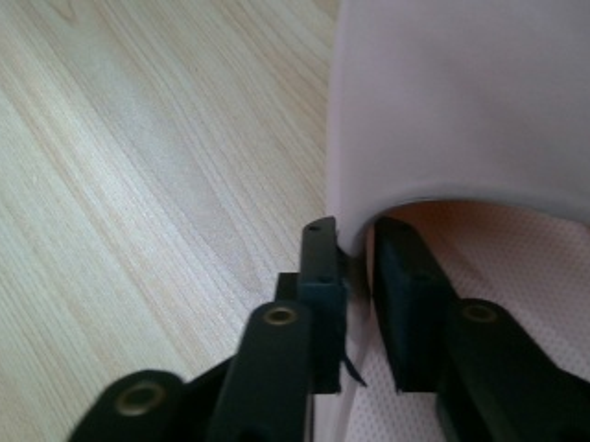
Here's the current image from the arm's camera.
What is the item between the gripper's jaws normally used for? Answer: It is normally worn on the foot, for comfort and protection while walking.
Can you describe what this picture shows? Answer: A black two-jawed gripper is closed around the edge of a pale pink slipper with a dotted insole, resting on a light wood-grain surface.
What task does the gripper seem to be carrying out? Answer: It seems to be gripping the side edge of a pale pink slipper, perhaps to pick it up or move it.
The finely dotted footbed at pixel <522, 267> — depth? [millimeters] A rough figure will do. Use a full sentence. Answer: The depth of the finely dotted footbed at pixel <522, 267> is 126 millimetres.
